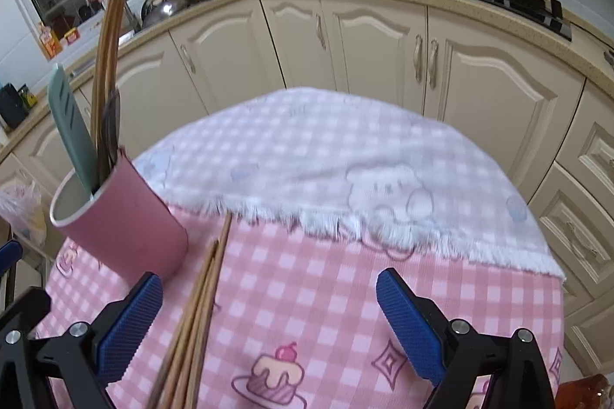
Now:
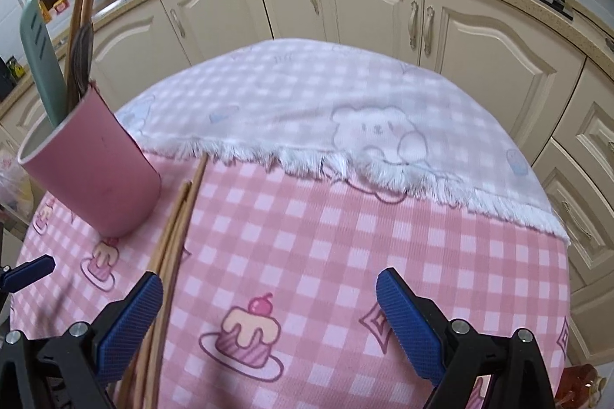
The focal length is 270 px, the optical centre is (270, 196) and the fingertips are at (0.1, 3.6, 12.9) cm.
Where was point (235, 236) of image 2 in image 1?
[261, 292]
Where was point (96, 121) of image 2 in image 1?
[129, 188]
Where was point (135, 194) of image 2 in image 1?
[164, 250]
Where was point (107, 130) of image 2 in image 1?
[140, 196]
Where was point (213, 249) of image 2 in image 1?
[242, 303]
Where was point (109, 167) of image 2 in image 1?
[143, 230]
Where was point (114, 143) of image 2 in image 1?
[146, 207]
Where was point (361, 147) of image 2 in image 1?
[373, 207]
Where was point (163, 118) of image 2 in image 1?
[184, 172]
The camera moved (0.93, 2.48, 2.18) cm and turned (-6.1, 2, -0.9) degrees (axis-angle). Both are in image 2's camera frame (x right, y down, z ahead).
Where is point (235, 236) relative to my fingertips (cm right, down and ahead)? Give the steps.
In image 1: (261, 292)
Lens distortion: too large to triangulate
Estimated depth ≈ 18.3 cm
Right of the camera = (x − centre x) × depth / focal length = (235 − 270) × 18.3 / 270 = -2.4 cm
Down from the camera = (y − centre y) × depth / focal length = (236 − 196) × 18.3 / 270 = 2.7 cm
From the fingertips = (right, down, depth) − fingertips = (-2.4, 2.7, 18.3) − (0.1, 3.6, 12.9) = (-2.5, -0.9, 5.4) cm
Would closing now pinch that exact spot? no
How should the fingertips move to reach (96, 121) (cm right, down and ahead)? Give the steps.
In image 1: (129, 188)
Lens distortion: too large to triangulate
Estimated depth ≈ 14.9 cm
Right of the camera ≈ -11.8 cm
Down from the camera ≈ -5.1 cm
From the fingertips = (right, down, depth) − fingertips = (-11.8, -5.1, 14.9) − (0.1, 3.6, 12.9) = (-11.9, -8.7, 2.0) cm
Would closing now pinch that exact spot? no
